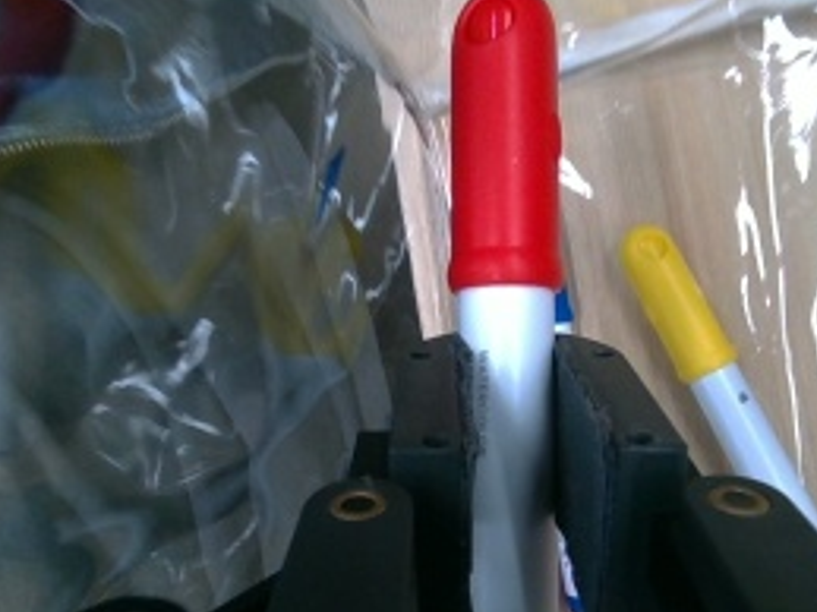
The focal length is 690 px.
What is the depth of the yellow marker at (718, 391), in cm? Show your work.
Actual span: about 1.3 cm
Edges: (697, 403), (742, 380)
Span in pixels = sqrt((742 - 697)^2 + (403 - 380)^2) = 51 px
Depth = focal length * actual span / span in pixels = 690 * 1.3 / 51 = 17.6 cm
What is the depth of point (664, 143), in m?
0.206
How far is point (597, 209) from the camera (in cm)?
21.0
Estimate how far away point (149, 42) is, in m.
0.268
